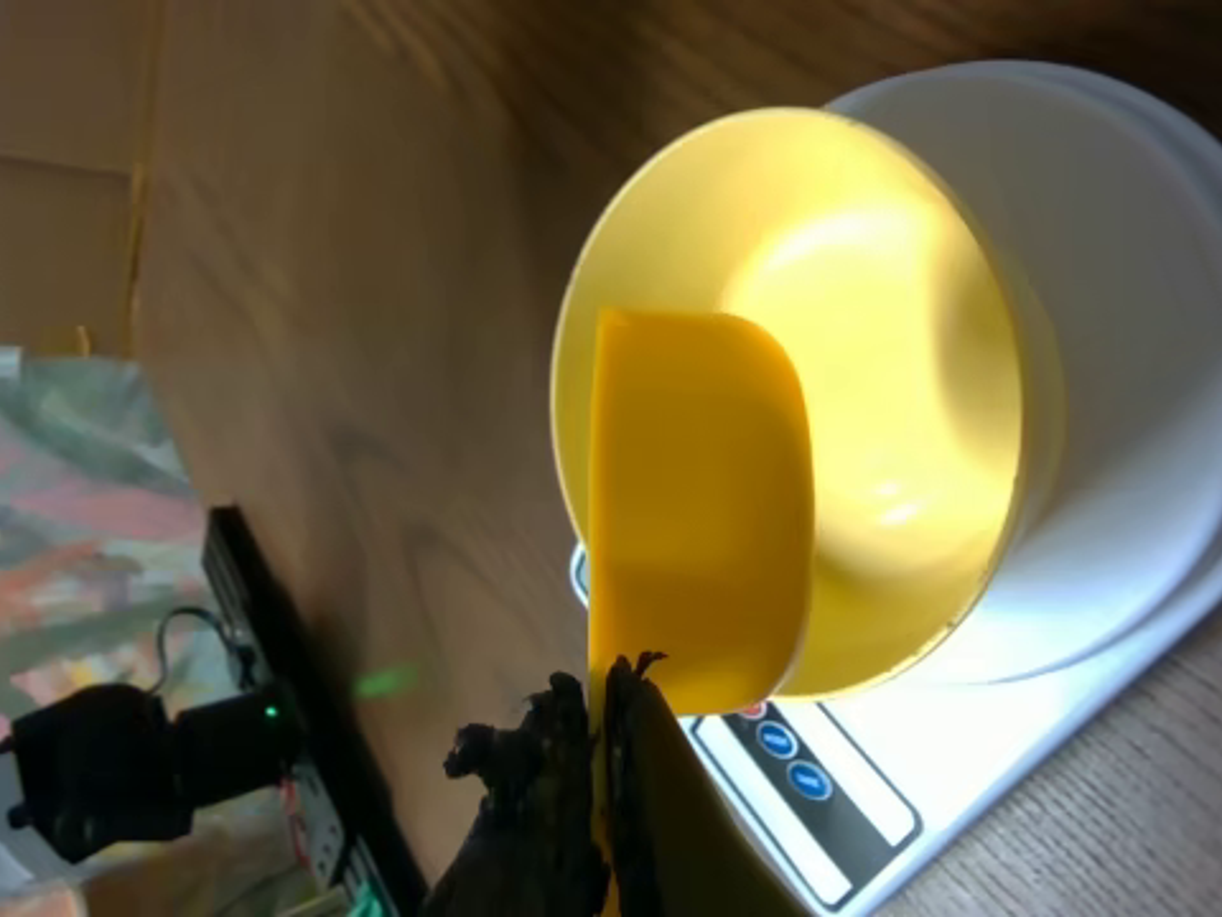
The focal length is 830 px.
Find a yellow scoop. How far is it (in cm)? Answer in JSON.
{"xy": [701, 449], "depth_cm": 11.6}
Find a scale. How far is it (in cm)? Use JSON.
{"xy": [1131, 220], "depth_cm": 15.2}
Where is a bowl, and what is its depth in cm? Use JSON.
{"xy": [787, 227], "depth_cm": 19.3}
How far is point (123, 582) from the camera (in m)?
1.138
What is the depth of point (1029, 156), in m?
0.164
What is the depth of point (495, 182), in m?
0.370
